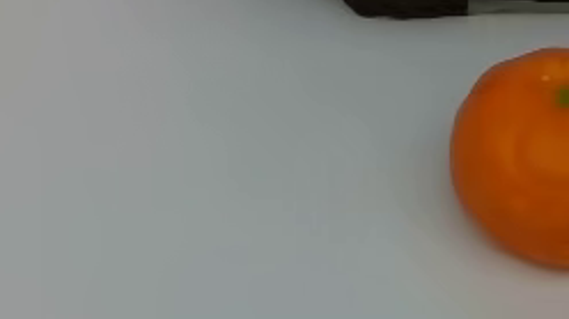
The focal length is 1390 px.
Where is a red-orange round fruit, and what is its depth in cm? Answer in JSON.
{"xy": [565, 134], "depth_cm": 41.4}
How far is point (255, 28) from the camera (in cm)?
49.7
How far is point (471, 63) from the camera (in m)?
0.490
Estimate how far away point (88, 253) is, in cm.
43.5
